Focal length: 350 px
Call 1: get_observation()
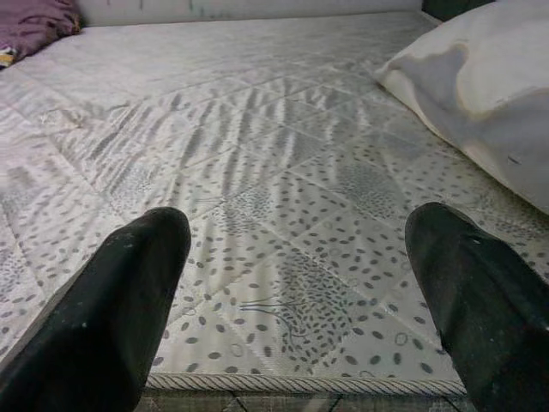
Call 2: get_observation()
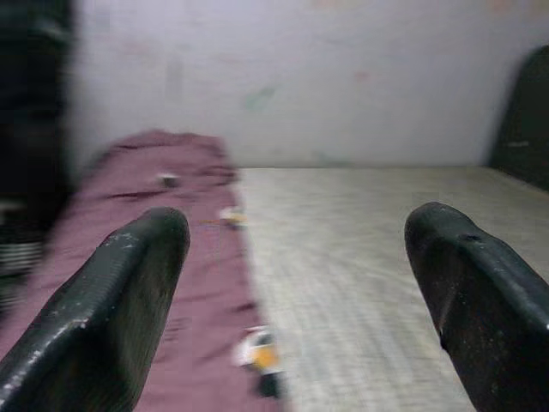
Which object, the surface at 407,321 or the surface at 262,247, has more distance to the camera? Probably the surface at 262,247.
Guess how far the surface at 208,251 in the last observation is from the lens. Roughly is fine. Somewhere near 0.79 meters.
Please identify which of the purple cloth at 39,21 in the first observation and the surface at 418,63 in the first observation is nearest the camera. The surface at 418,63 in the first observation, it seems.
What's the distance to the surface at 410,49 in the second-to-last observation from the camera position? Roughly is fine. 0.57 meters.
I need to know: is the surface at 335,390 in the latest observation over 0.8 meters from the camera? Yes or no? No.
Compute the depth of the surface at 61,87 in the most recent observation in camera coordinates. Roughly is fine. Looks like 0.95 meters.
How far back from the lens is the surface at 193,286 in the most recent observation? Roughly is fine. Close to 0.68 meters.
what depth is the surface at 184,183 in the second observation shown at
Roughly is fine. Looks like 1.08 meters.
